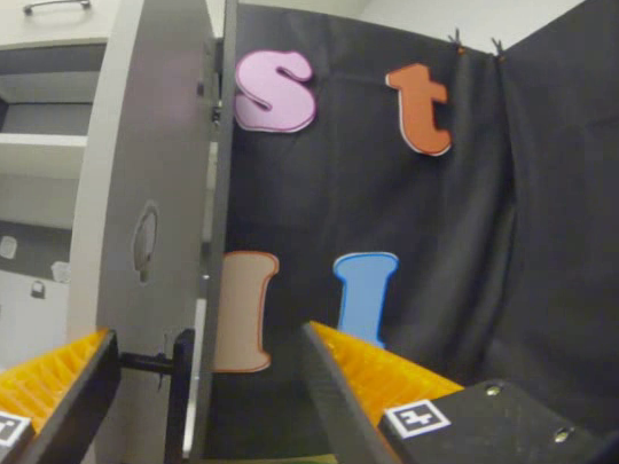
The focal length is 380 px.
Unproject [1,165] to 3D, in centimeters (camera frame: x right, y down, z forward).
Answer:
(-53.5, -11.8, 46.9)

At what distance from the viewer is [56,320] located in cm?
57.4

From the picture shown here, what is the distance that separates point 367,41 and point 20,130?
0.900m

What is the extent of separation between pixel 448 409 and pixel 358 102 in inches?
33.55

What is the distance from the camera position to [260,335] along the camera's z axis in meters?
0.762

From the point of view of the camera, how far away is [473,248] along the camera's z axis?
2.885 ft

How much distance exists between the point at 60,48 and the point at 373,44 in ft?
2.583

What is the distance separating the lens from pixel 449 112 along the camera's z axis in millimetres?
900

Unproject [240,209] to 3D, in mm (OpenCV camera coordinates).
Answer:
(-141, -53, 741)

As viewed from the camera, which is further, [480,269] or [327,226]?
[480,269]

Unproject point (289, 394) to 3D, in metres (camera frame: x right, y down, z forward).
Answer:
(-0.020, 0.435, 0.796)

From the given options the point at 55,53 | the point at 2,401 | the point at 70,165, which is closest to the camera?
the point at 2,401

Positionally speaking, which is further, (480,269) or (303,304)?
(480,269)

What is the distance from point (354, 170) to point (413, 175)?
6.17 inches

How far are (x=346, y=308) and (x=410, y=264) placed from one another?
193 millimetres

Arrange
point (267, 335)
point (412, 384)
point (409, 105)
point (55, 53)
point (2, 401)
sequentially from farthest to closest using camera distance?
point (409, 105), point (267, 335), point (55, 53), point (412, 384), point (2, 401)

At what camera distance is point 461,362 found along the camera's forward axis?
2.955ft

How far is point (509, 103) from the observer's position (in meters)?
0.925

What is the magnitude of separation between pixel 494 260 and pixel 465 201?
0.198m

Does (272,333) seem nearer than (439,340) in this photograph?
Yes

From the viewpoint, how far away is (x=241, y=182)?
0.739 metres

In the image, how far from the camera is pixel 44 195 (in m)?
0.569

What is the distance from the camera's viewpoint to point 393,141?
33.43 inches
